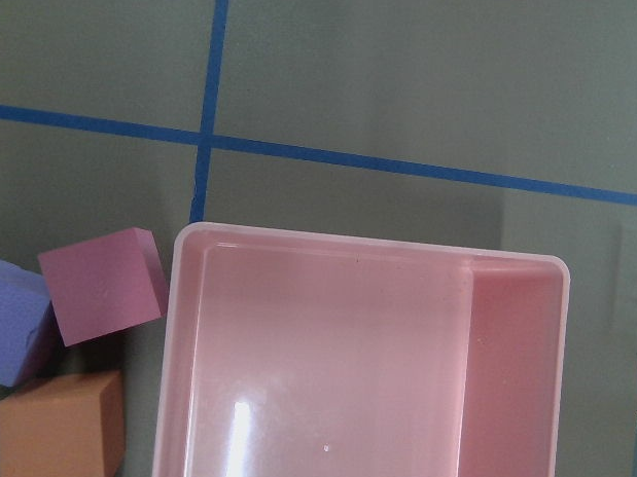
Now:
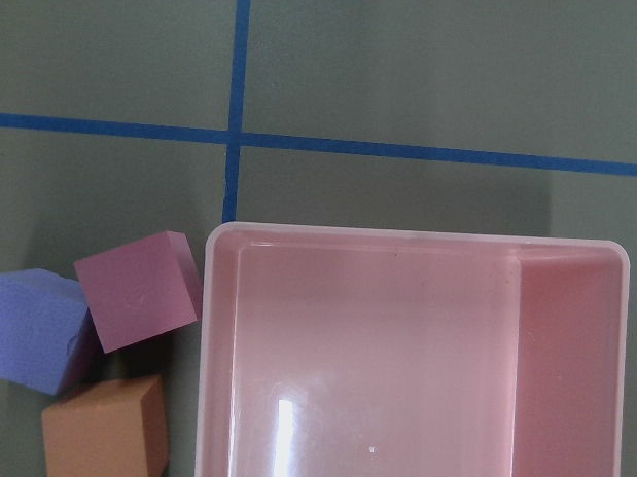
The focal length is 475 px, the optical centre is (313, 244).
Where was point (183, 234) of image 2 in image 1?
[150, 232]
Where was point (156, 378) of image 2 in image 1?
[116, 374]
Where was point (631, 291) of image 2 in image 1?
[572, 304]
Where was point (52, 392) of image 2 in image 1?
[9, 384]
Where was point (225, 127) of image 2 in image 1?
[197, 129]
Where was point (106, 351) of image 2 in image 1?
[66, 344]
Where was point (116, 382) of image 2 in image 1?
[75, 377]
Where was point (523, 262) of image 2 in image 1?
[475, 273]
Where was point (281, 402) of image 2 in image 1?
[240, 401]
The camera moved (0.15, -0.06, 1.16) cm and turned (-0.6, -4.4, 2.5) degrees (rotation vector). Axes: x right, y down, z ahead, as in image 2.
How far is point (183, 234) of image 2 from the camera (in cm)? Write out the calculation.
Same point in image 1: (150, 232)
Lens distortion: small
With the camera's turn undone = (150, 232) rotated by (0.6, 4.4, -2.5) degrees = (189, 234)
Shift in x = 189 − 183 = 6 px, too small to triangulate
Depth ≈ 34.8 cm
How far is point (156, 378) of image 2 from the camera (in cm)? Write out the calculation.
Same point in image 1: (116, 374)
Lens distortion: small
With the camera's turn undone = (116, 374) rotated by (0.6, 4.4, -2.5) degrees = (163, 373)
Shift in x = 163 − 156 = 7 px, too small to triangulate
Depth ≈ 34.4 cm
